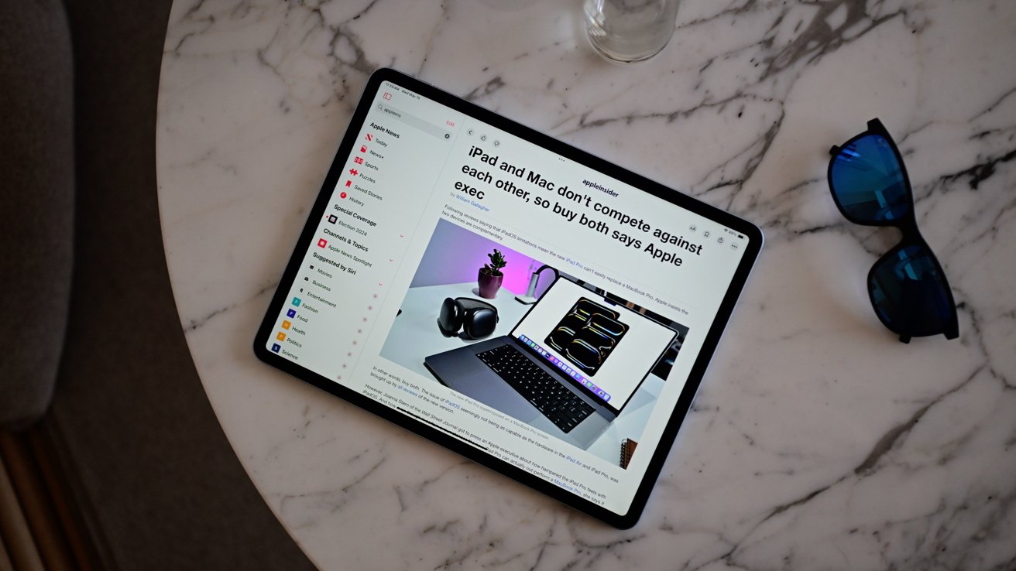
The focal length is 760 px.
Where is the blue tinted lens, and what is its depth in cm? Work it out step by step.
Pixel: (869, 181)
Endpoints: (852, 141), (886, 220)
Apparent span = sqrt((886 - 852)**2 + (220 - 141)**2) = 86 px
Actual span ~ 5.9 cm
Depth = focal length * actual span / apparent span = 760 * 5.9 / 86 = 52.1 cm
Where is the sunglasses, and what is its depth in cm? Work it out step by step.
Pixel: (911, 259)
Endpoints: (856, 137), (928, 334)
Apparent span = sqrt((928 - 856)**2 + (334 - 137)**2) = 210 px
Actual span ~ 14.3 cm
Depth = focal length * actual span / apparent span = 760 * 14.3 / 210 = 51.8 cm
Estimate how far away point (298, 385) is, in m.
0.531
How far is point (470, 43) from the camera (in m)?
0.526
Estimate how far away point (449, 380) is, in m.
0.520
